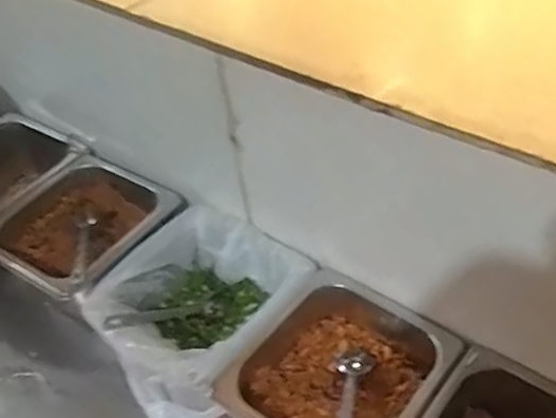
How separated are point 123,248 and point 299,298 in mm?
196

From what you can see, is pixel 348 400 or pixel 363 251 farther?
pixel 363 251

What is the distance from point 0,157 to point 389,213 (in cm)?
53.2

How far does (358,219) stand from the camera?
0.67 metres

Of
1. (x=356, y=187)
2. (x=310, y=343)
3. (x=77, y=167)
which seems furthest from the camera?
(x=77, y=167)

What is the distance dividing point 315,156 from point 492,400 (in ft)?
0.94

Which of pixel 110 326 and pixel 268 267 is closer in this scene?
pixel 110 326

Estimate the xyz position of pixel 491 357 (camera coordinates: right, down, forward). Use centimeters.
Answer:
(18.4, 12.8, 51.6)

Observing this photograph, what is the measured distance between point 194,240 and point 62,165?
212 millimetres

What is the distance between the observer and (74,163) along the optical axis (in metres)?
0.76

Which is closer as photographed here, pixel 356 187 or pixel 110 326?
pixel 110 326

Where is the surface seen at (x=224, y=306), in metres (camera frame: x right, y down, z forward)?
(-0.057, 0.106, 0.661)

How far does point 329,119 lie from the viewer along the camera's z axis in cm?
60.2

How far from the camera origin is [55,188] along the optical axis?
2.419 ft

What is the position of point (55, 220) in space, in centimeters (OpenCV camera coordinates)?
(-25.7, 1.4, 72.8)

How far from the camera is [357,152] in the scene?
627mm

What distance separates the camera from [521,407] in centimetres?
51.9

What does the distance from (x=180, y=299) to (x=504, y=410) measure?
0.35m

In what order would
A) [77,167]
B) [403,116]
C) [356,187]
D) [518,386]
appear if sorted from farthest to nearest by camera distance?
[77,167]
[356,187]
[518,386]
[403,116]

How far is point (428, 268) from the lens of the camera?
2.218 ft

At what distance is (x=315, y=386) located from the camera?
1.866 feet

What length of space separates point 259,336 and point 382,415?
131 mm

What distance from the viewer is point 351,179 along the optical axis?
2.120ft
